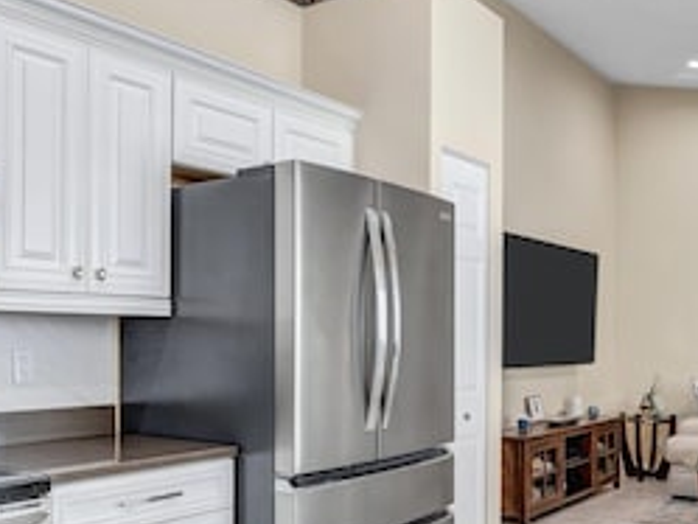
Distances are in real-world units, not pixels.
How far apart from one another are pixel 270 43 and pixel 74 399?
1.85m

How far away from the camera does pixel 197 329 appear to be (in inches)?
115

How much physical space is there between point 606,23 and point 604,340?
9.13 ft

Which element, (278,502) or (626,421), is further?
(626,421)

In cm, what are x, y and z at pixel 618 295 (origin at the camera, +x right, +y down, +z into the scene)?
(247, 31, 753)

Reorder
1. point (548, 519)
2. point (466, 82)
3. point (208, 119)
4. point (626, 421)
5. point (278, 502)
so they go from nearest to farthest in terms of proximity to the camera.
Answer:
1. point (278, 502)
2. point (208, 119)
3. point (466, 82)
4. point (548, 519)
5. point (626, 421)

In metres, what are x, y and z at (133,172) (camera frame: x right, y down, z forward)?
(-0.68, -0.28, 2.92)

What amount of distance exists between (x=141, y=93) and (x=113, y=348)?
35.1 inches

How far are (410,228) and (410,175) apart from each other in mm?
606

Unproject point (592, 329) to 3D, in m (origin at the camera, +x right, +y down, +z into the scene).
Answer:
(2.03, 0.56, 6.83)

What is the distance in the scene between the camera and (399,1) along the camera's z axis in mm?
3768

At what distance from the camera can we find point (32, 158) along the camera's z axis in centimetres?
267

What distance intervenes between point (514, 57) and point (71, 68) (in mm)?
3792

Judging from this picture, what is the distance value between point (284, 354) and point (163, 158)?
836mm

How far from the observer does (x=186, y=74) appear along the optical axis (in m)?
3.11

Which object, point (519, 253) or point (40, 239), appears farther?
point (519, 253)

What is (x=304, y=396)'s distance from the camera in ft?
8.64

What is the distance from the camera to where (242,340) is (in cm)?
277

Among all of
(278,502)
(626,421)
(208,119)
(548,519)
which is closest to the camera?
(278,502)

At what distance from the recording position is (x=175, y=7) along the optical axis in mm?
3662

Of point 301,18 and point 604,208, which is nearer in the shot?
point 301,18

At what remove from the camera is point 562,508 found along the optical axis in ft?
18.9

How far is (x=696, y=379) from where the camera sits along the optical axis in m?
7.06
